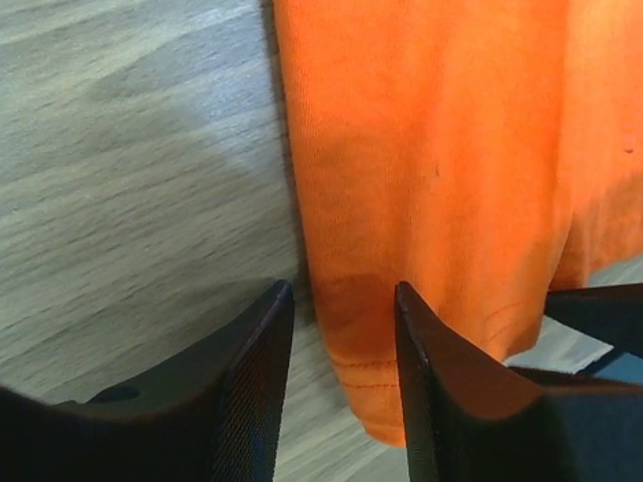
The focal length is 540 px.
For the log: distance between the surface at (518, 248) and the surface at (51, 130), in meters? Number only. 0.136
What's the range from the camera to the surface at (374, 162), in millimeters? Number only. 142
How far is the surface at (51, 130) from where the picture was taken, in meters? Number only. 0.113
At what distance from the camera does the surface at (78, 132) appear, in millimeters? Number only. 115
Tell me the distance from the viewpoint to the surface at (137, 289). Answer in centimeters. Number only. 13.5
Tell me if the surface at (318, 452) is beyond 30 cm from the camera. No
